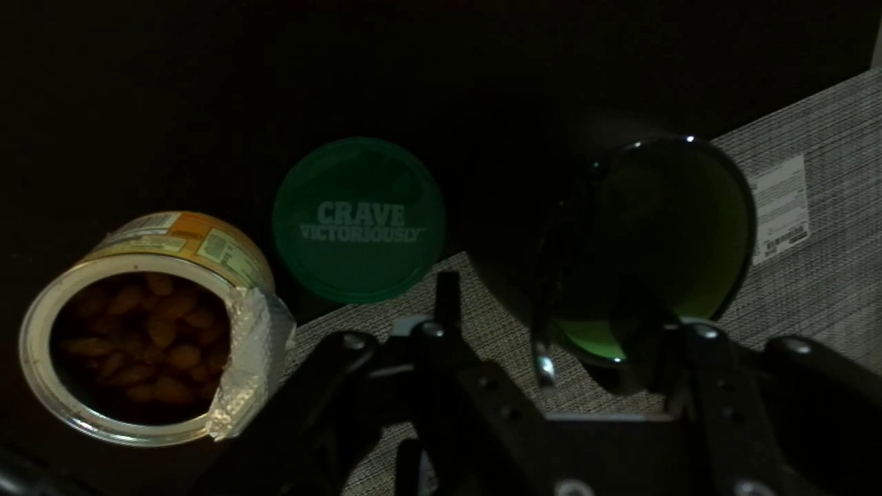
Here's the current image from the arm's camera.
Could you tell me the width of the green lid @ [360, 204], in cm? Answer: 8.4cm
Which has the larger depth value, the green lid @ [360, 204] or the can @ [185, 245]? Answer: the green lid
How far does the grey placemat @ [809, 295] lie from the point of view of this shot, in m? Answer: 0.352m
